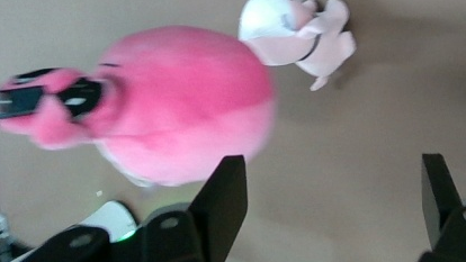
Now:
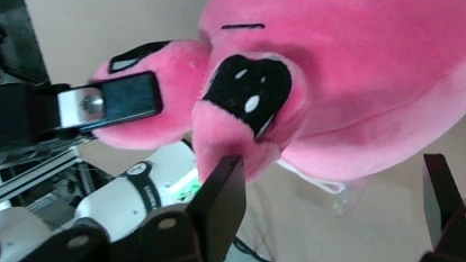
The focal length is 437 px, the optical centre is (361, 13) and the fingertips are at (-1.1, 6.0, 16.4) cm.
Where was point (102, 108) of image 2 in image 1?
[9, 106]
